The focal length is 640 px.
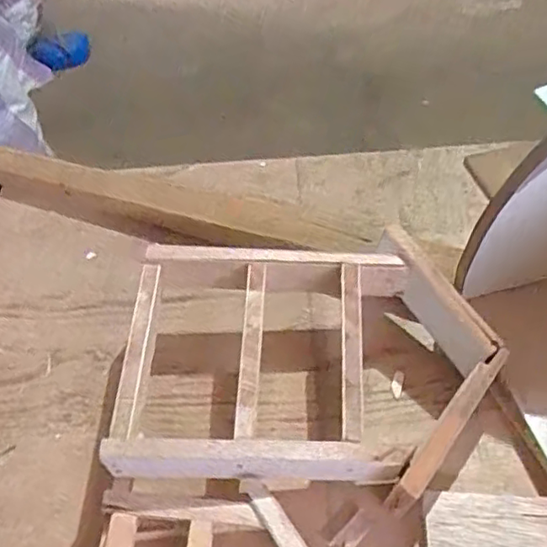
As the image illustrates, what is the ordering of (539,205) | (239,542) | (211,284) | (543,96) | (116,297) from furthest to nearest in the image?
(543,96)
(116,297)
(211,284)
(539,205)
(239,542)

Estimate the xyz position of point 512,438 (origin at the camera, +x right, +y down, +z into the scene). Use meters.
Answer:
(0.222, 0.153, 0.588)

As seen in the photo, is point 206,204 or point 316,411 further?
point 206,204

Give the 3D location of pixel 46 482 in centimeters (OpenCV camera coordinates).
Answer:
(-21.2, 19.5, 59.7)

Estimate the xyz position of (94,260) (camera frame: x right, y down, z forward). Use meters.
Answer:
(-0.224, -0.016, 0.797)

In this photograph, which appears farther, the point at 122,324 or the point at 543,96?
the point at 543,96

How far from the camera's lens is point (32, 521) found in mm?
572

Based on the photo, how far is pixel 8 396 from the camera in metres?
0.661

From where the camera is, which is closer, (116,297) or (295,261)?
(295,261)

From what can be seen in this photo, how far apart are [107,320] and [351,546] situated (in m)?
0.367

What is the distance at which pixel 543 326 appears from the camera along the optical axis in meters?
0.729

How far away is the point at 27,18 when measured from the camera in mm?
2576

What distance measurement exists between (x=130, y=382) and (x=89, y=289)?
0.845 feet

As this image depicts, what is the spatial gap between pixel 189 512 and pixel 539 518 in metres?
0.289

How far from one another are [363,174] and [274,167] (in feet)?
0.402

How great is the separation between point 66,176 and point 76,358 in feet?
0.930

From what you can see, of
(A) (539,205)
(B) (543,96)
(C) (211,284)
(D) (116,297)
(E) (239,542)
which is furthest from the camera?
(B) (543,96)

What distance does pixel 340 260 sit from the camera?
631mm

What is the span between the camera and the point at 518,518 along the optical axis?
1.737 feet

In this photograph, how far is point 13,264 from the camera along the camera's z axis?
807mm

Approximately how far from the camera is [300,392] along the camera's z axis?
638mm

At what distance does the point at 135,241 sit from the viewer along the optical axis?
800 millimetres

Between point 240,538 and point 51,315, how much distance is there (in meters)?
0.354
